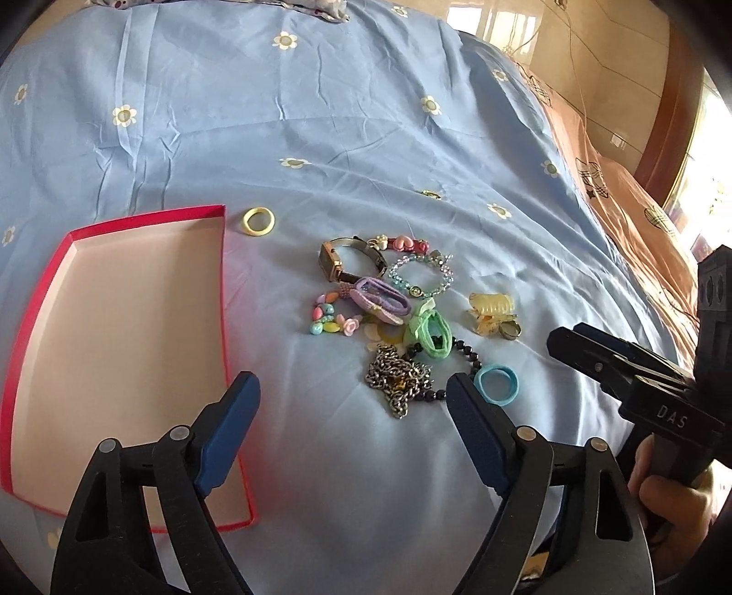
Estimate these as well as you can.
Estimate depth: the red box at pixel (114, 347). Approx. 16 centimeters
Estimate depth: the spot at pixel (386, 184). Approx. 37 centimeters
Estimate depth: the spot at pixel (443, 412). Approx. 17 centimeters
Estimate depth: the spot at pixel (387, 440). Approx. 16 centimeters
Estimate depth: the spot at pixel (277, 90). Approx. 39 centimeters
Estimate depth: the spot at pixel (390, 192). Approx. 35 centimeters
